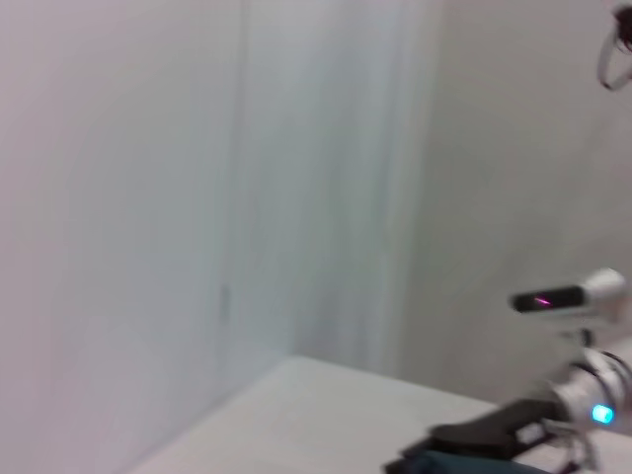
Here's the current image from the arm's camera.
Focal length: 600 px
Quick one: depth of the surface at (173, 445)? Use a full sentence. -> The distance between the camera and the surface at (173, 445) comes out to 618 mm.
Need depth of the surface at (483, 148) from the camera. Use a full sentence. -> The photo places the surface at (483, 148) at a depth of 1610 mm.
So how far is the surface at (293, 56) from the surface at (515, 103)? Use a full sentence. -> The surface at (515, 103) lies at a distance from the surface at (293, 56) of about 1029 mm.
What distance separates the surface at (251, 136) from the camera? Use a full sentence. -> From the viewpoint of this photo, the surface at (251, 136) is 652 mm away.
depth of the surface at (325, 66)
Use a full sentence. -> From the viewpoint of this photo, the surface at (325, 66) is 809 mm away.
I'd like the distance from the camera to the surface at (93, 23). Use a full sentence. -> The surface at (93, 23) has a depth from the camera of 438 mm.
